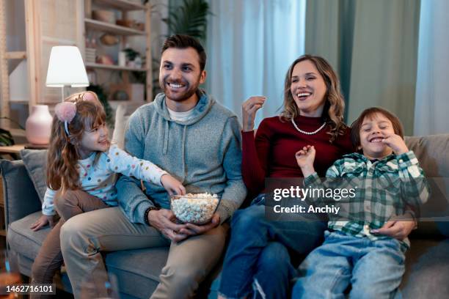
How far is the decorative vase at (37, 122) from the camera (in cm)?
256.2
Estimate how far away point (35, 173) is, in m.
1.808
